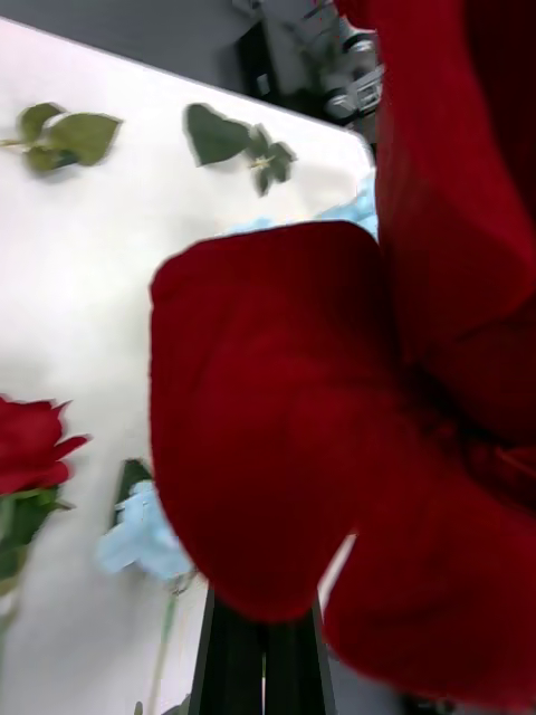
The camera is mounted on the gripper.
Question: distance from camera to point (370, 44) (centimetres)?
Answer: ~180.3 centimetres

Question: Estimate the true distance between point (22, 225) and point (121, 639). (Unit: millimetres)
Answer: ~346 millimetres

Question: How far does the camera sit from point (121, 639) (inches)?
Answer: ~13.8 inches

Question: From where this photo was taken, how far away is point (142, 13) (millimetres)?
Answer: ~1627 millimetres

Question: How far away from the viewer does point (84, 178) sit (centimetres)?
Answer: ~40.9 centimetres

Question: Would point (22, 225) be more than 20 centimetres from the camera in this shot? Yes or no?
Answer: yes

